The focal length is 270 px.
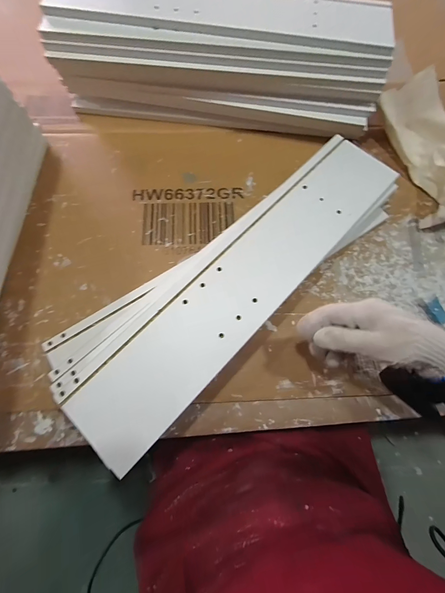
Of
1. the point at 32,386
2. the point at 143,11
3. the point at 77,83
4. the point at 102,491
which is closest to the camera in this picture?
the point at 32,386

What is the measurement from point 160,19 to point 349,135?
1.216 ft

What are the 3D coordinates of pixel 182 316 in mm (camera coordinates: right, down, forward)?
(-51, 26, 348)

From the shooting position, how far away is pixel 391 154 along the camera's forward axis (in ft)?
1.694

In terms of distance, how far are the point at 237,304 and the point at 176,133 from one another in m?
0.383

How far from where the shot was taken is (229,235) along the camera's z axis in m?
0.398

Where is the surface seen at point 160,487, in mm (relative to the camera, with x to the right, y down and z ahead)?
(-89, 276, 395)

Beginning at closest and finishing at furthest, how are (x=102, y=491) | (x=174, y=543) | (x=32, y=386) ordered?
(x=174, y=543), (x=32, y=386), (x=102, y=491)

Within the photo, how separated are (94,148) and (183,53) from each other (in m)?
0.223

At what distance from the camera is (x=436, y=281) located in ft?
1.435

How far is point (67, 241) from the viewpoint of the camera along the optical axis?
0.449 meters

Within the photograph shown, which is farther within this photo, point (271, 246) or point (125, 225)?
point (125, 225)

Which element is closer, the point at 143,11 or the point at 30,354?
the point at 30,354

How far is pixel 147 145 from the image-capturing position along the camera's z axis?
51.5cm

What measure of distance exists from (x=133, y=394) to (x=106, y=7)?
23.18 inches

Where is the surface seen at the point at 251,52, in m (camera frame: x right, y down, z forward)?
(0.047, -0.401, 0.450)

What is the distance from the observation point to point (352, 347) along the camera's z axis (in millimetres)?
283

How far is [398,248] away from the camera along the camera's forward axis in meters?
0.457

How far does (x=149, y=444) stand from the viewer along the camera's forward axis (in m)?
0.303

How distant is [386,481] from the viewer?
42.19 inches

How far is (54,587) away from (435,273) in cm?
146.0

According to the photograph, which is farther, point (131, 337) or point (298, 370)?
point (298, 370)

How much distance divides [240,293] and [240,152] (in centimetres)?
30.8
